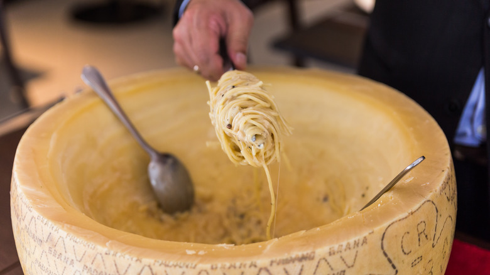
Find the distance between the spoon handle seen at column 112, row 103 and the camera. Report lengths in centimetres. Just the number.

72.8

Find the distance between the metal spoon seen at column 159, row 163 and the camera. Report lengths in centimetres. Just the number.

74.5

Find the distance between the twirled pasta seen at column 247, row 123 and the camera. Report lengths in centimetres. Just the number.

66.2

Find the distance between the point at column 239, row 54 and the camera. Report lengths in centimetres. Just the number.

74.5

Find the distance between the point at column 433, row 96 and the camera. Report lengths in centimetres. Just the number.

82.2

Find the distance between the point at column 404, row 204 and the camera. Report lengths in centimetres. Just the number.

56.7

